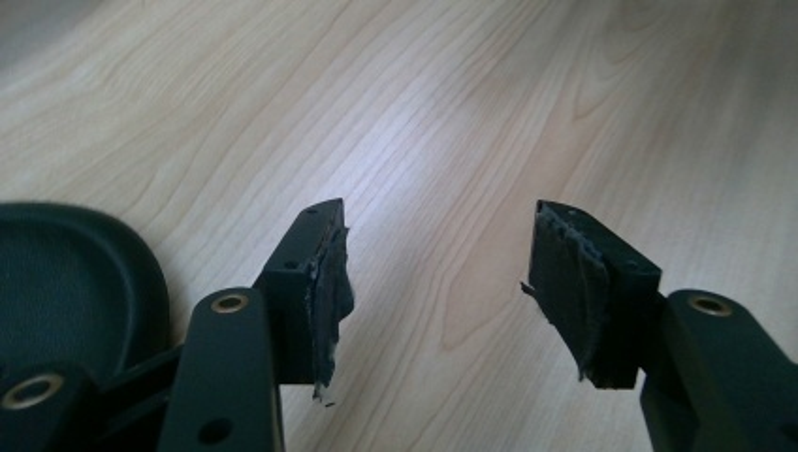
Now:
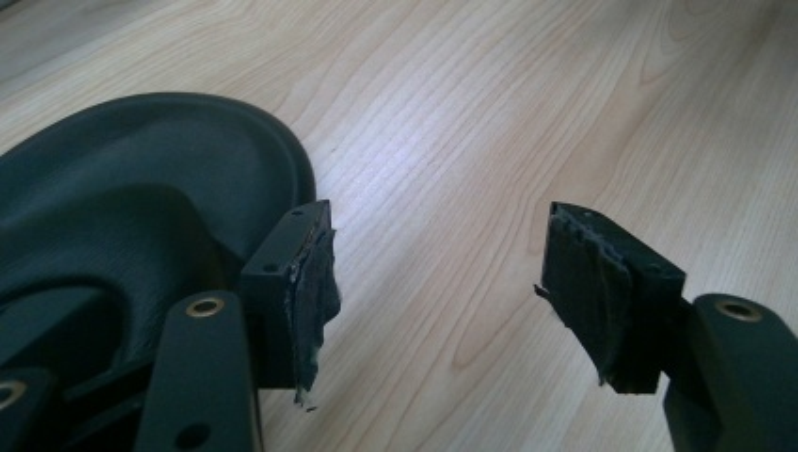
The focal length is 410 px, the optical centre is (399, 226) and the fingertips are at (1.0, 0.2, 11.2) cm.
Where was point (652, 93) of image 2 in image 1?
[588, 128]
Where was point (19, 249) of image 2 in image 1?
out of view
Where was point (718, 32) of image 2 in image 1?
[661, 48]
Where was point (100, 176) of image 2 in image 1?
out of view
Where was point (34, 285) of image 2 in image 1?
out of view
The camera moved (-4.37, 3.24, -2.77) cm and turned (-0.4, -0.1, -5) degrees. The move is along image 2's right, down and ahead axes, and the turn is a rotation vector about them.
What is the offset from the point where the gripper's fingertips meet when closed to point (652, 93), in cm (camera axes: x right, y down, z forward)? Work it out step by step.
In image 1: (588, 128)
Lens distortion: small
With the camera's turn undone = (588, 128) rotated by (0.4, 0.1, 5) degrees = (597, 142)
Parallax in x = 597 - 652 = -55 px
Pixels from centre = 597 - 399 = 198 px
Depth = (focal length × move right - pixels from centre × move ahead) / parallax = (410 × (-4.37) - 198 × (-2.77)) / (-55) = (-1791.7 - (-548.46)) / (-55) = -1243.24 / (-55) = 22.6 cm
Right of the camera ≈ 14.1 cm
Down from the camera ≈ -7.4 cm
Offset = (right, down, depth) - fingertips = (14.1, -7.4, 22.6) - (1.0, 0.2, 11.2) = (13.1, -7.6, 11.4) cm
If I closed now, would that point be between the fingertips? no
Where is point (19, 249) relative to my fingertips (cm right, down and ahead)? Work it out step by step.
In image 1: out of view, so can't triangulate
Estimated depth ≈ 10.6 cm
Right of the camera = (x - centre x) × depth / focal length = (19 - 399) × 10.6 / 410 = -9.8 cm
Down from the camera = (y - centre y) × depth / focal length = (249 - 226) × 10.6 / 410 = 0.6 cm
Offset = (right, down, depth) - fingertips = (-9.8, 0.6, 10.6) - (1.0, 0.2, 11.2) = (-10.8, 0.4, -0.6) cm
If I closed now, would that point be between the fingertips? no
